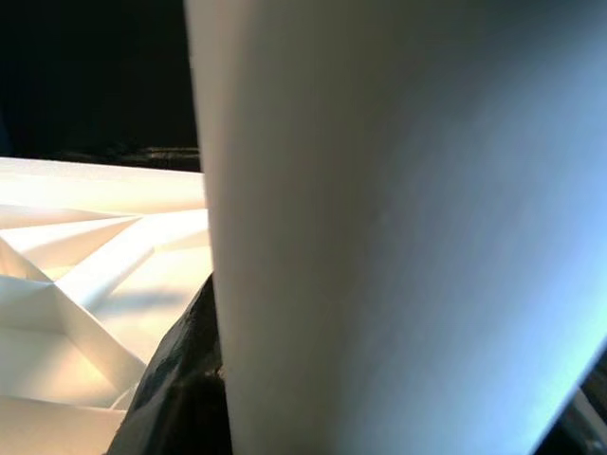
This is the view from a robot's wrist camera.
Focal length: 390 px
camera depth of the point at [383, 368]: 56 mm
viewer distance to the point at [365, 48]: 42 mm
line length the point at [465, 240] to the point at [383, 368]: 22 mm
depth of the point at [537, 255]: 50 mm
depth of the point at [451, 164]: 45 mm
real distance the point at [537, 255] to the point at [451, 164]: 18 mm
